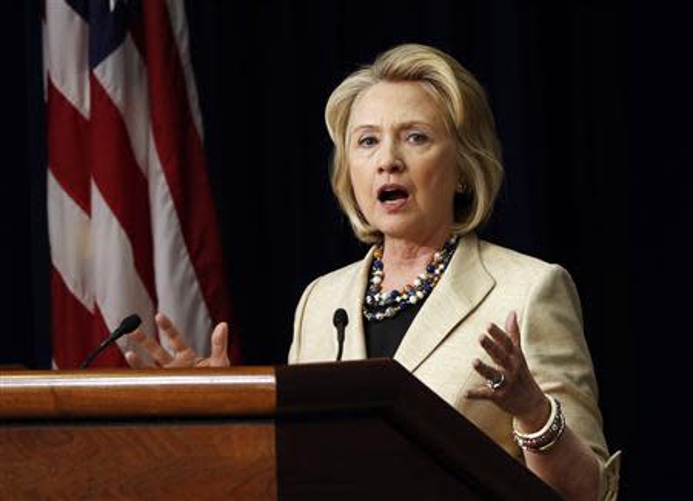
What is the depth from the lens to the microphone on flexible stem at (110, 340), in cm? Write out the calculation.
Opposite edges: (80, 366), (140, 317)
Real size across the view ≈ 9.0 cm
Apparent size = sqrt((140 - 80)^2 + (366 - 317)^2) = 77 px
Focal length ≈ 7670 px
Depth = focal length * real size / apparent size = 7670 * 9.0 / 77 = 896.5 cm
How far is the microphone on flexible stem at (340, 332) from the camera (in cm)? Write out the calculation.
Opposite edges: (340, 308), (340, 361)
Real size across the view ≈ 6.1 cm
Apparent size = 361 - 308 = 53 px
Depth = focal length * real size / apparent size = 7670 * 6.1 / 53 = 882.8 cm
